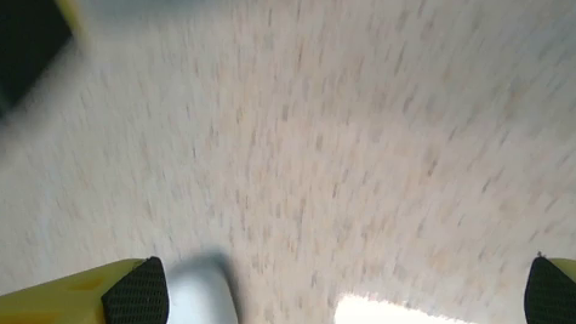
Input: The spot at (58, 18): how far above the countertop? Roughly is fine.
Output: It's 4 inches up.
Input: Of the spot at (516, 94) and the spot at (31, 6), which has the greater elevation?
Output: The spot at (31, 6) is higher.
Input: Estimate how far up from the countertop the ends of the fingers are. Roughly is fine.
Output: The drop is 4 inches.
